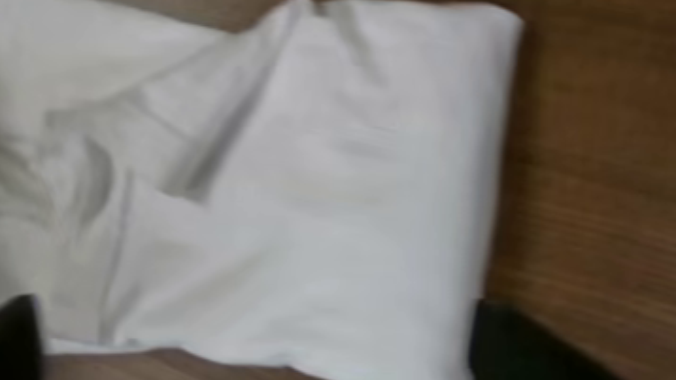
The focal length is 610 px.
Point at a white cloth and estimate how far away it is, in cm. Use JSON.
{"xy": [223, 188], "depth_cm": 28.7}
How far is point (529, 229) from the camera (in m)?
0.241
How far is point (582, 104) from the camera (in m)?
0.239
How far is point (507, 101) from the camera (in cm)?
24.8
